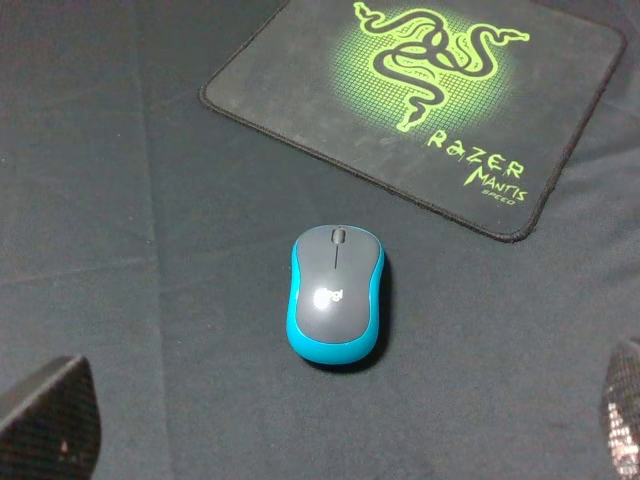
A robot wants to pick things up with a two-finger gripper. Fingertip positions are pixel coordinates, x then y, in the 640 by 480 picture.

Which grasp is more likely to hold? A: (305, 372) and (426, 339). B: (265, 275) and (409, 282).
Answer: B

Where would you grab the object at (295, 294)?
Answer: [[273, 293], [396, 305]]

